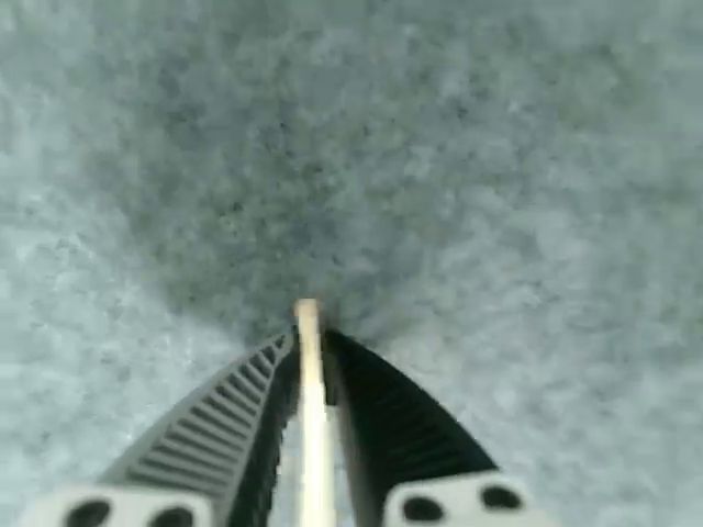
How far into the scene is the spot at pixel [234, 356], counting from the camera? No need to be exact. Approx. 6 in
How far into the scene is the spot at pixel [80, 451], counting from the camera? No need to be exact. Approx. 6 in
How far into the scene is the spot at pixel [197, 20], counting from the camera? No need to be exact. Approx. 5 in
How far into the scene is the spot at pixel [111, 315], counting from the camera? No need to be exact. Approx. 6 in
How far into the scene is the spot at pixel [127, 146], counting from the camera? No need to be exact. Approx. 5 in
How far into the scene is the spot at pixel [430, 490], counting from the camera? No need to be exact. Approx. 3 in
